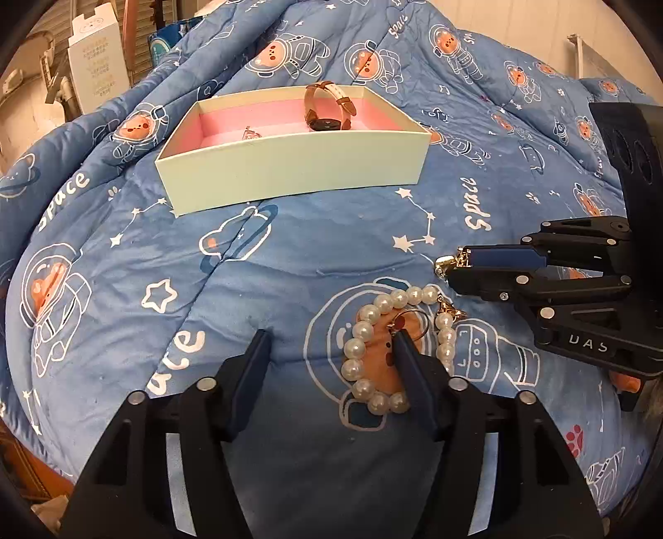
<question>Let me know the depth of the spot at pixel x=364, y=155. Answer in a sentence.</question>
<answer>The spot at pixel x=364, y=155 appears at a camera distance of 6.6 in.</answer>
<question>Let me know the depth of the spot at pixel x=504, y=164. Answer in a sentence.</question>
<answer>The spot at pixel x=504, y=164 appears at a camera distance of 9.7 in.</answer>
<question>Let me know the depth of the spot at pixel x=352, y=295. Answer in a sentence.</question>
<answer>The spot at pixel x=352, y=295 appears at a camera distance of 5.1 in.</answer>
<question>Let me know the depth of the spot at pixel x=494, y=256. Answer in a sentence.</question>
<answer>The spot at pixel x=494, y=256 appears at a camera distance of 5.3 in.</answer>
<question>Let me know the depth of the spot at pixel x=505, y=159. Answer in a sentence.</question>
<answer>The spot at pixel x=505, y=159 appears at a camera distance of 10.0 in.</answer>
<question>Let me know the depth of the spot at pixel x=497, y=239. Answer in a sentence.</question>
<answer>The spot at pixel x=497, y=239 appears at a camera distance of 6.5 in.</answer>
